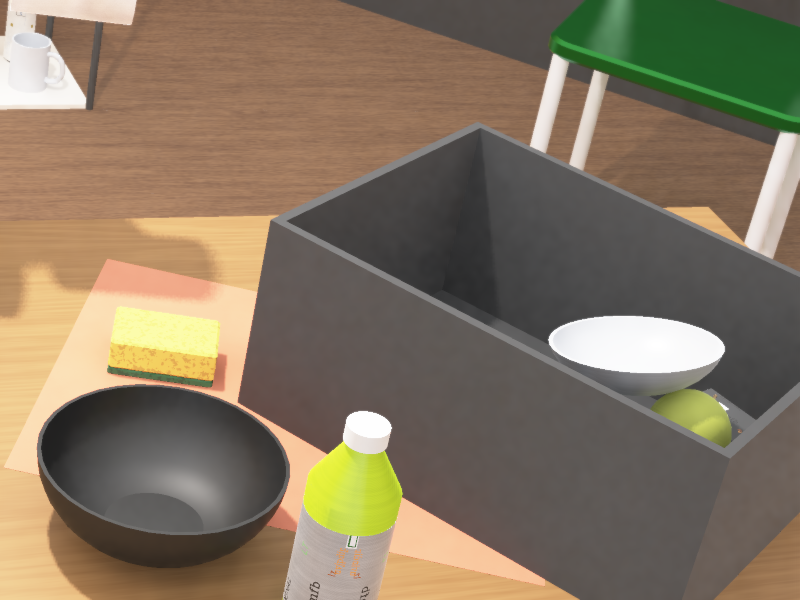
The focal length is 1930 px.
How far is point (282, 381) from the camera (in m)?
1.521
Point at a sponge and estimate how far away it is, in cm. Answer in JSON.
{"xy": [164, 347], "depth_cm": 154.7}
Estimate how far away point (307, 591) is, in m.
1.302
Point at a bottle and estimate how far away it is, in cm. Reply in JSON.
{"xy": [347, 517], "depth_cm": 126.3}
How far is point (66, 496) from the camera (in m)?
1.304
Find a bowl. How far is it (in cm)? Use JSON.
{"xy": [637, 353], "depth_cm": 150.2}
